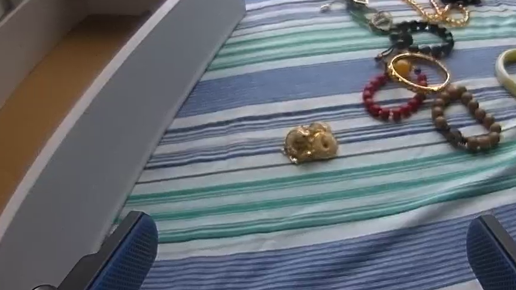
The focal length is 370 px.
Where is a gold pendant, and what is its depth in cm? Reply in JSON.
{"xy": [310, 144], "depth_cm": 31.6}
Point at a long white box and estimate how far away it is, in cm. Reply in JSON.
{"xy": [86, 99], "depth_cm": 24.3}
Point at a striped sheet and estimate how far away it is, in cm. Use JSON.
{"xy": [373, 255], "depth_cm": 25.1}
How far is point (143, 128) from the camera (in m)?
0.313
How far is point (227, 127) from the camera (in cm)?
34.8
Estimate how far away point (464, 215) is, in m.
0.265
